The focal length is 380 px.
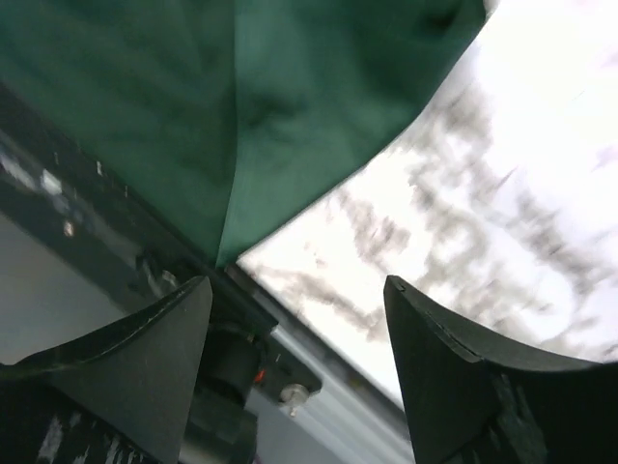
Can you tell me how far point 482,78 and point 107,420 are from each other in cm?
23.4

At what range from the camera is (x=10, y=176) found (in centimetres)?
31.9

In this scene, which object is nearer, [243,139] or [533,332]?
[243,139]

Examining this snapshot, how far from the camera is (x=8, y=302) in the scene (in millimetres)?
412

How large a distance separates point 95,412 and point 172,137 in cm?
23.4

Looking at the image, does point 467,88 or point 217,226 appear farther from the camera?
point 217,226

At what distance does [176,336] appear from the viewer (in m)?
0.110

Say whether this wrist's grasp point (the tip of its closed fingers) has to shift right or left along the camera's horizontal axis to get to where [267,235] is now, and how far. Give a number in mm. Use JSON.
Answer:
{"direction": "left", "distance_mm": 29}

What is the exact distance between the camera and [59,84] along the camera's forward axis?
0.265 m

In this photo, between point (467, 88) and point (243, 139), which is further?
point (243, 139)

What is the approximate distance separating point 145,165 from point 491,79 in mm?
245

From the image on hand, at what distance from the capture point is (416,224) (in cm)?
27.4

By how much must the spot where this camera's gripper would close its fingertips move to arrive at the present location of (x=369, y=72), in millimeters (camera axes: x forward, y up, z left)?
(73, 114, -40)

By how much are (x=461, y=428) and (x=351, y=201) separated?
21.1cm

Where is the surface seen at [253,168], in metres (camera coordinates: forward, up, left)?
(0.274, 0.047, 0.042)

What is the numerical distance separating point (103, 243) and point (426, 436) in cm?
33.2

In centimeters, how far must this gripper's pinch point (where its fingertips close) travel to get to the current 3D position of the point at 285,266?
17.1

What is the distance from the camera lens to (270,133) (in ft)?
0.840

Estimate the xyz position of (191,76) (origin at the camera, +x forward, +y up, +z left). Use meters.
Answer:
(0.245, 0.102, 0.078)

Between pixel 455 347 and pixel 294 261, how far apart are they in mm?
241

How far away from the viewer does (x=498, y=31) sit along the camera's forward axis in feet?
0.659

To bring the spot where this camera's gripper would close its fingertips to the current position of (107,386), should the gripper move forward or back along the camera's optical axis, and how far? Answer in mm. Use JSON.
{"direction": "back", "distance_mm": 75}

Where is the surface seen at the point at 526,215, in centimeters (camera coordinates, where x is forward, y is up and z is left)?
(25.5, 1.3, -14.6)

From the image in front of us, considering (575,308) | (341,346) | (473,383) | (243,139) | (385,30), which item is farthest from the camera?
(341,346)

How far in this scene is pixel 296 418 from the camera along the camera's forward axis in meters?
0.443

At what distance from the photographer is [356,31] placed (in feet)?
0.690

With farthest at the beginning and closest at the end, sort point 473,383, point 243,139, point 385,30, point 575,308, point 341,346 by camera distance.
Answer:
point 341,346, point 575,308, point 243,139, point 385,30, point 473,383
